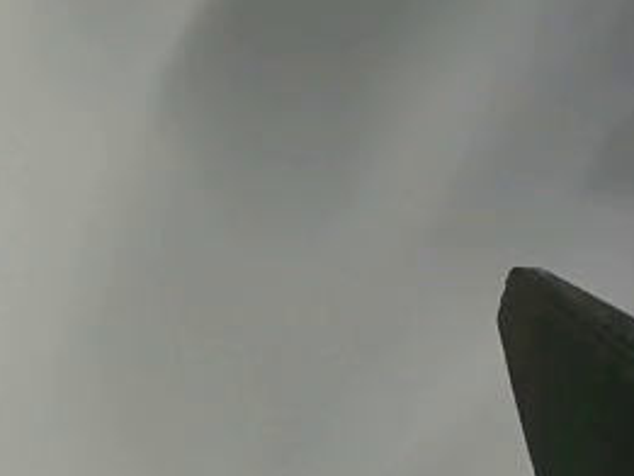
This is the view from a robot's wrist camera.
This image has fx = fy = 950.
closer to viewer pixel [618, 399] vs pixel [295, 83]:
pixel [618, 399]
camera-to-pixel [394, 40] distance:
0.17 m
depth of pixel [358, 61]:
0.18 m
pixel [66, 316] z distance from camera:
0.24 m
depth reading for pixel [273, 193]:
0.20 m
